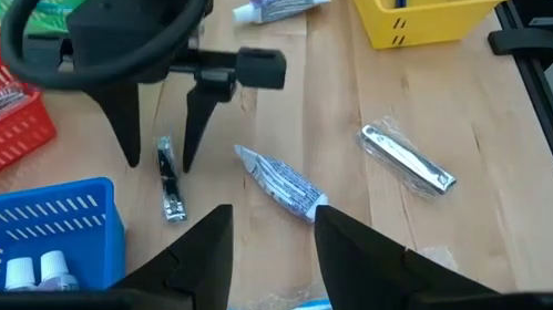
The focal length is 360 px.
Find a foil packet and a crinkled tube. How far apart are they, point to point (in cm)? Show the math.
Foil packet: at (407, 158), depth ≈ 28.2 cm
Crinkled tube: at (280, 181), depth ≈ 26.7 cm
Offset across the image ≈ 10.3 cm
Depth offset = 28.2 - 26.7 = 1.5 cm
Total distance = sqrt(offset across the image^2 + depth offset^2) = sqrt(10.3^2 + 1.5^2) = 10.4 cm
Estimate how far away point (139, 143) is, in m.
0.29
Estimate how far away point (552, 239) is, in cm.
25.5
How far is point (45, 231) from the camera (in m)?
0.27
